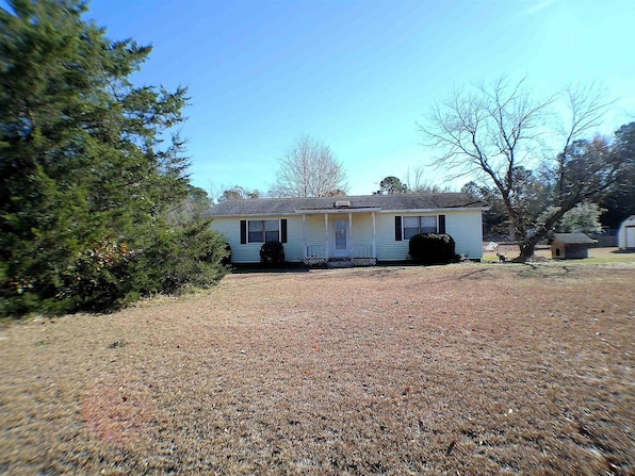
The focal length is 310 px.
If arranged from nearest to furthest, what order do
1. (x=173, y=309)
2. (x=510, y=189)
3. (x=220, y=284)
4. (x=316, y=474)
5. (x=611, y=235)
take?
1. (x=316, y=474)
2. (x=173, y=309)
3. (x=220, y=284)
4. (x=510, y=189)
5. (x=611, y=235)

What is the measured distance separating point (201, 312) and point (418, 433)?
16.9ft

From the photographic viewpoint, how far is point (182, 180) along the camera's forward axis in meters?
9.79

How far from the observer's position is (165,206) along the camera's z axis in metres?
9.59

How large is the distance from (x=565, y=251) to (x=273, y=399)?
20.6 meters

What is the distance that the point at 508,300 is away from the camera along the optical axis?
22.5 ft

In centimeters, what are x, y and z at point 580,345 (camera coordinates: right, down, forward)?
(345, 142, 403)

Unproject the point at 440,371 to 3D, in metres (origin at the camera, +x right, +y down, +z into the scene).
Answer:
(1.36, 1.47, 3.38)

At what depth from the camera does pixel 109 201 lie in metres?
6.97

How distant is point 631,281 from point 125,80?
52.9ft

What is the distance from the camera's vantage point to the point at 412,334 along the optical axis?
4618 mm

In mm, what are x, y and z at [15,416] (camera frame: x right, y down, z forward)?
(-2575, 1526, 2608)

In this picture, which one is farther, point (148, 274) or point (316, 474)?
point (148, 274)

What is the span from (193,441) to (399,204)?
52.6 feet

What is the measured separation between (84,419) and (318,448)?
2023mm

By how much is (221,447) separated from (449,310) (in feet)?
16.6

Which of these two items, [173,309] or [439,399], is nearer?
[439,399]

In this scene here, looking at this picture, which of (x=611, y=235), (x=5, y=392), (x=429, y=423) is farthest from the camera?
(x=611, y=235)

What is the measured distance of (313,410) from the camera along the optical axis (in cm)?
269

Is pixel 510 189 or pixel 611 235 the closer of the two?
pixel 510 189

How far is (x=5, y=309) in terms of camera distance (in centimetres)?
527

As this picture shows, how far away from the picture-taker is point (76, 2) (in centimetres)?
714

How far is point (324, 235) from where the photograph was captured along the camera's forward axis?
662 inches
